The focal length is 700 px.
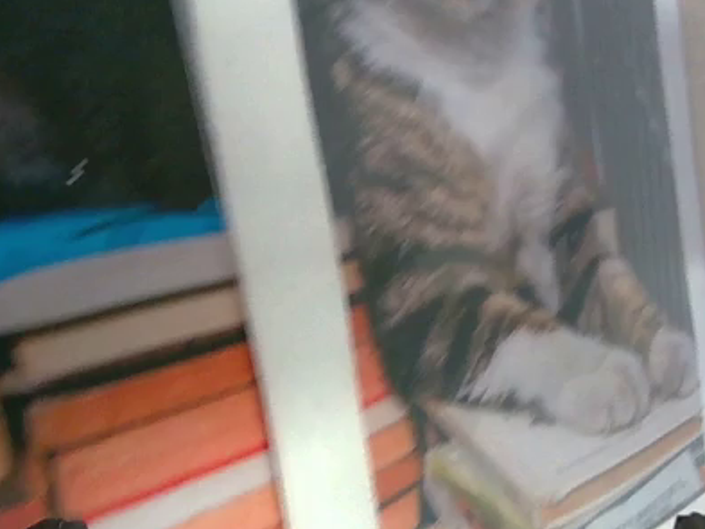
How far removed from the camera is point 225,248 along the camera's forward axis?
148mm

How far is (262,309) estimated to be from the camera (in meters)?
0.152

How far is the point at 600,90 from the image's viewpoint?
238 millimetres

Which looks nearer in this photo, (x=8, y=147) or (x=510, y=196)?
(x=8, y=147)

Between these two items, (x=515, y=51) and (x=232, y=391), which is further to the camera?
(x=515, y=51)

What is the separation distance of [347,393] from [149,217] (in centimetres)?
6.1

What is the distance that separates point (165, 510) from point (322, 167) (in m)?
0.082

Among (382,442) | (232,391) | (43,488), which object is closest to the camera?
(43,488)

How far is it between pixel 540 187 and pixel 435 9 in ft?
0.201

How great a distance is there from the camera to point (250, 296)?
151 millimetres

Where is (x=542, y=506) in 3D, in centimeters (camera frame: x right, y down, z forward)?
(5.8, 7.3, 20.5)

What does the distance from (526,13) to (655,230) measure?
9.4 cm

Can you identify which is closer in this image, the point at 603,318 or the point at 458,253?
the point at 458,253

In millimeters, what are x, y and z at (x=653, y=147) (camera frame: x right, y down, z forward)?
(111, -43, 257)

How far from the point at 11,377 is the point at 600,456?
0.179 m

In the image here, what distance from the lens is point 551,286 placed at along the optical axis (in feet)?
0.703

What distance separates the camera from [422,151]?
18.5cm

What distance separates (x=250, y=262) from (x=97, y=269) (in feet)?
0.106

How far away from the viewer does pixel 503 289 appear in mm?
200

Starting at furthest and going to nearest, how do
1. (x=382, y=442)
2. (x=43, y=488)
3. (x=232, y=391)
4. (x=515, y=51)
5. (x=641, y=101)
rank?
(x=641, y=101), (x=515, y=51), (x=382, y=442), (x=232, y=391), (x=43, y=488)

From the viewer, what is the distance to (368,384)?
169 mm

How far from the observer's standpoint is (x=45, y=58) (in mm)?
129

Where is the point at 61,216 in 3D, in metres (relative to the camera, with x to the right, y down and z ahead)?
(-0.052, -0.009, 0.129)
